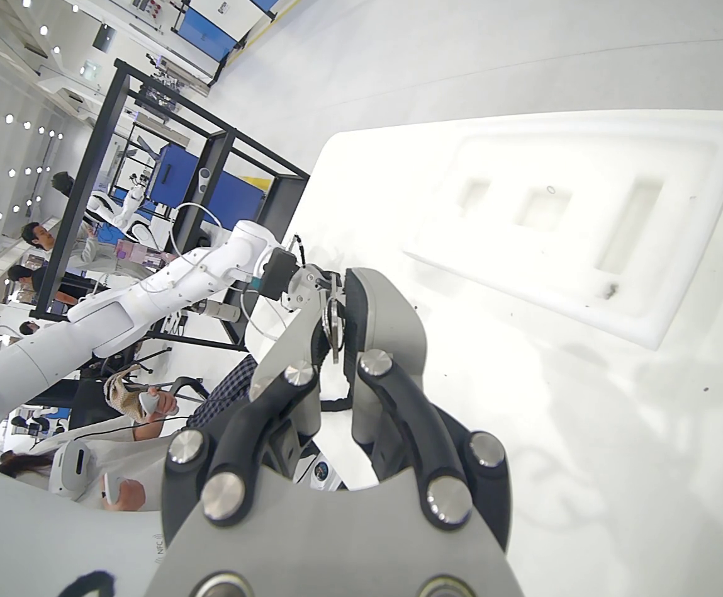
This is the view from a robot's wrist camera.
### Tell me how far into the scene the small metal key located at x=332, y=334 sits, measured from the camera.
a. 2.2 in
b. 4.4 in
b

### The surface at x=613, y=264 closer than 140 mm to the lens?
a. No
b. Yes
a

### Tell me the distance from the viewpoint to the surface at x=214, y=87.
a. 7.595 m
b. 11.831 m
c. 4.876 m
c

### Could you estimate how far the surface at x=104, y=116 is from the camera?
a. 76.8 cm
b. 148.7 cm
a

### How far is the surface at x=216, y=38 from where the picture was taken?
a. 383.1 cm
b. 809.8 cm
a

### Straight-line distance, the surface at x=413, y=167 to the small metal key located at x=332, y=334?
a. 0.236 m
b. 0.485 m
b

